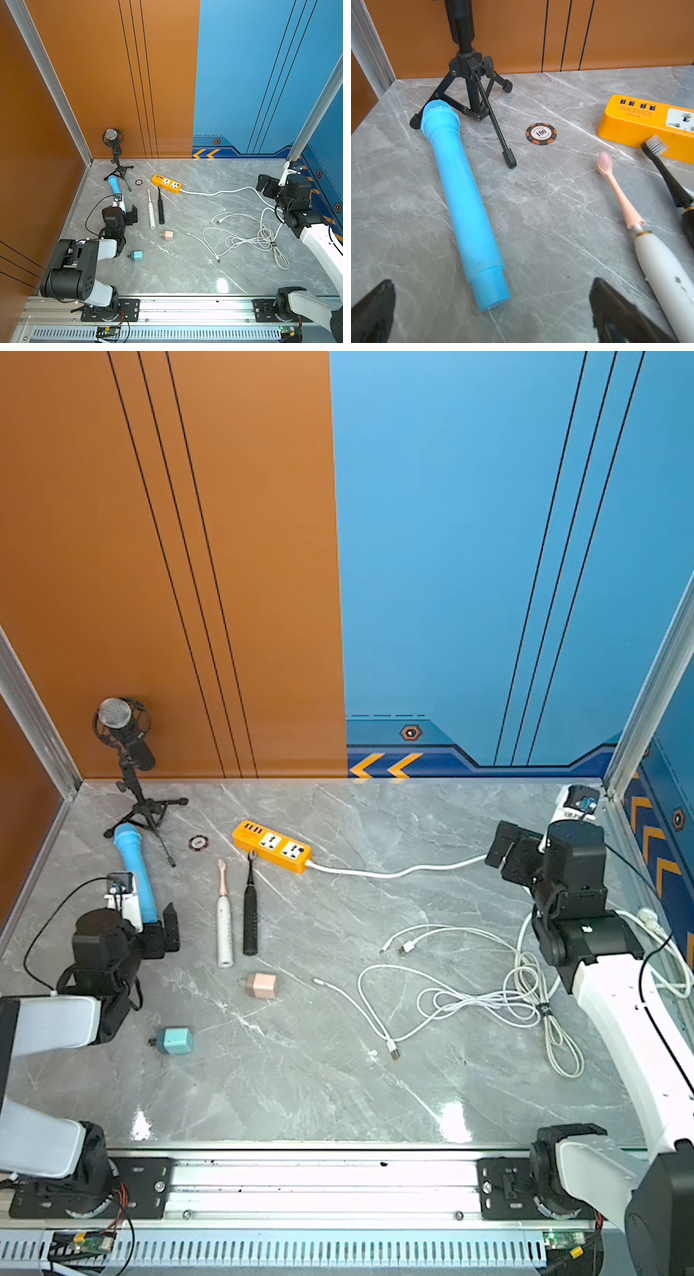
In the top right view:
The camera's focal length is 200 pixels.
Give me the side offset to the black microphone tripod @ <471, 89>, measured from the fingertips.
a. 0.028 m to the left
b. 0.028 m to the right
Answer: a
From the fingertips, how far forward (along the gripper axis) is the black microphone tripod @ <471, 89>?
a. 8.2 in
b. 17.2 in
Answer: a
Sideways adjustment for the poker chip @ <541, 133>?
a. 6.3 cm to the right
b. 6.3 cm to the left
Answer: a
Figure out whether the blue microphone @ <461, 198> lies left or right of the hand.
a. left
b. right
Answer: a
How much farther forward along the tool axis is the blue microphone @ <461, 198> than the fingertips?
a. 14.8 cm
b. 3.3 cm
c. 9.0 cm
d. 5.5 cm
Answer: c
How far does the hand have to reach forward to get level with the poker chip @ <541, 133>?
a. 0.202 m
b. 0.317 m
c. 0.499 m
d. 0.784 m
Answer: a
